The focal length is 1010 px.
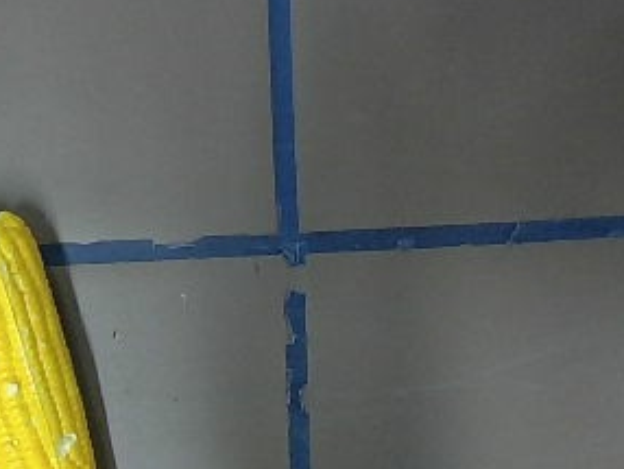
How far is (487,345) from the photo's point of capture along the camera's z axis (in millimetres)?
479

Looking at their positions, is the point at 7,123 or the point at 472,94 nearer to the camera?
the point at 7,123

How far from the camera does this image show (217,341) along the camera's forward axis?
462mm

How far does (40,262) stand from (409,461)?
19.5 cm

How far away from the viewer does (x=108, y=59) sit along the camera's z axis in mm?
449

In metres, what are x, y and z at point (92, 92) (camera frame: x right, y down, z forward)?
(-0.098, -0.063, 0.448)

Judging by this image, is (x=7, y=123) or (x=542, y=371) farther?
(x=542, y=371)

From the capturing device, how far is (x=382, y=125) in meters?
0.467

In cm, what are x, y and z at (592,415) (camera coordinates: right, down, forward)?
(13.3, 8.7, 48.8)

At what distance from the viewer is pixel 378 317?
47.1 centimetres

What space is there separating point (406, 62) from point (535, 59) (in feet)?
0.194

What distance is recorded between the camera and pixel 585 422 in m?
0.488

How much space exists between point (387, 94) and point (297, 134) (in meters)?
0.044

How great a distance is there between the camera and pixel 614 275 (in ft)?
1.595

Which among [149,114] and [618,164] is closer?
[149,114]

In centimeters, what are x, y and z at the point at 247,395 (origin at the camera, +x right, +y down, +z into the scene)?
(-3.0, 7.5, 46.5)

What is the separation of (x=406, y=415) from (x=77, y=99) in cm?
21.0

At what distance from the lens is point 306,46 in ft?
1.512

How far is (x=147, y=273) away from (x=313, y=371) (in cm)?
8.9

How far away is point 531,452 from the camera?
0.485 m

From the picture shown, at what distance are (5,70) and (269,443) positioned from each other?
207mm
